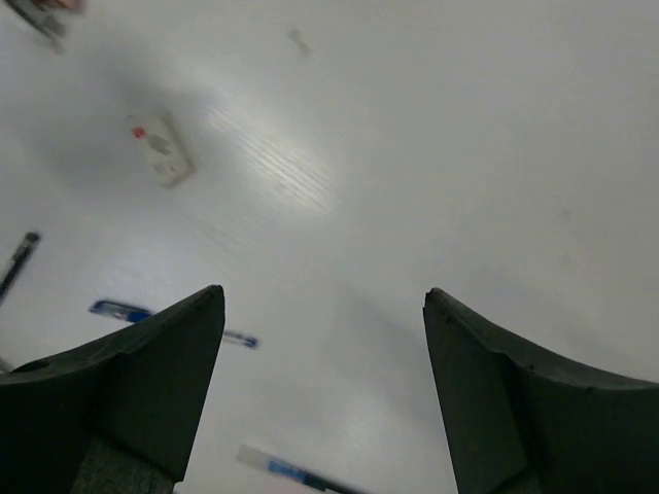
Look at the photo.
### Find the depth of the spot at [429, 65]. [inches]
It's about 12.8 in away.

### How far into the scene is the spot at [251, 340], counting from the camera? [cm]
Roughly 34.8 cm from the viewpoint.

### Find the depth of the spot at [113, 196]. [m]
About 0.349 m from the camera.

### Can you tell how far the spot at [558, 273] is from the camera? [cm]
Around 32.9 cm.

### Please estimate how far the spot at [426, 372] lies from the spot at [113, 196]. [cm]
About 30.9 cm apart.

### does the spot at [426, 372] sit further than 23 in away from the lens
No

